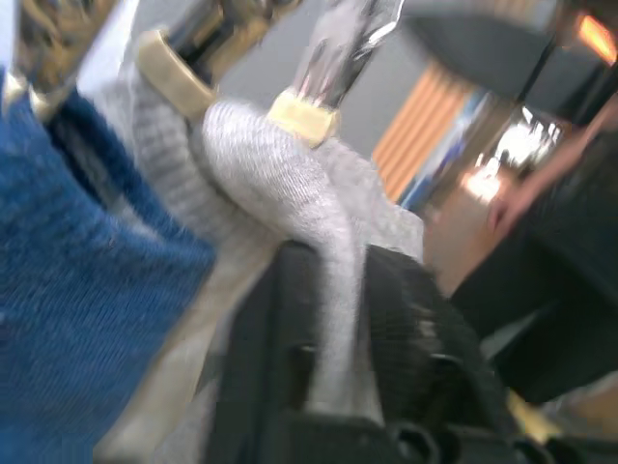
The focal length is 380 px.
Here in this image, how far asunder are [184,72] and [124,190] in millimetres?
31

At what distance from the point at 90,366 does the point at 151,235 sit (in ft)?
0.11

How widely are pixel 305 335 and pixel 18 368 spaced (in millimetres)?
66

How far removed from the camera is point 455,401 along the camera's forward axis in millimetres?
62

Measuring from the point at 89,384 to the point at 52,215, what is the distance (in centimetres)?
4.4

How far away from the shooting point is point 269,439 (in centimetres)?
4.9

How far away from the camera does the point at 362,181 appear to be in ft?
0.37

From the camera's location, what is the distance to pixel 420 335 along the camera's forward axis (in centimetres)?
6.5

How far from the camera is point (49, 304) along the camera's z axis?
77 mm

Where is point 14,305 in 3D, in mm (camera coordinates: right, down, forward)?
(-59, 15, 76)

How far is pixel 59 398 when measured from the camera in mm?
88

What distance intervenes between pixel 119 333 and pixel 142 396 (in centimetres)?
2.7

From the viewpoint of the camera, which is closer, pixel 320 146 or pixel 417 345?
pixel 417 345

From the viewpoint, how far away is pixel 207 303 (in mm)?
101

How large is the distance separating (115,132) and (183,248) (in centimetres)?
3.1

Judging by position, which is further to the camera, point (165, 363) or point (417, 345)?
point (165, 363)

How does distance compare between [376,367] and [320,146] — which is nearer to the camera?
[376,367]

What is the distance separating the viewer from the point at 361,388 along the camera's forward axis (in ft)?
0.27

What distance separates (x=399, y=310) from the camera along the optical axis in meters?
0.07

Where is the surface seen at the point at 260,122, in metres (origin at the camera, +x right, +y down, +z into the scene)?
(-0.012, -0.026, 0.090)

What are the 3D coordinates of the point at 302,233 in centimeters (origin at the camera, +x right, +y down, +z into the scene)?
(-0.1, 0.0, 8.3)
